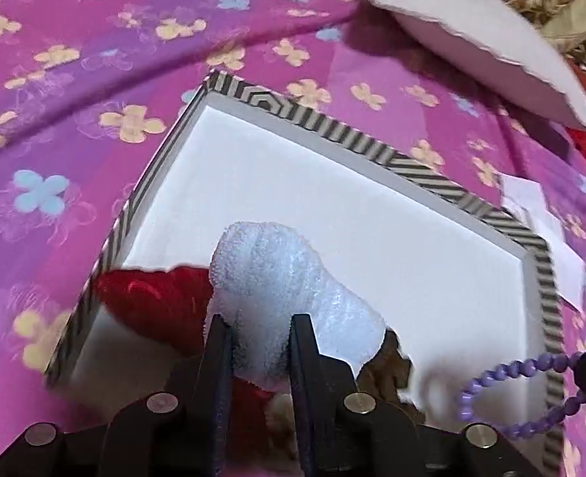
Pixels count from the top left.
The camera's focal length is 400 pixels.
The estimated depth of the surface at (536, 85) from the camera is 41.4 cm.
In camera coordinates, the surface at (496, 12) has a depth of 40.6 cm.
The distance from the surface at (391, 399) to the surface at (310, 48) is 34.3 cm.
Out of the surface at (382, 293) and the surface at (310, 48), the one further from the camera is the surface at (310, 48).
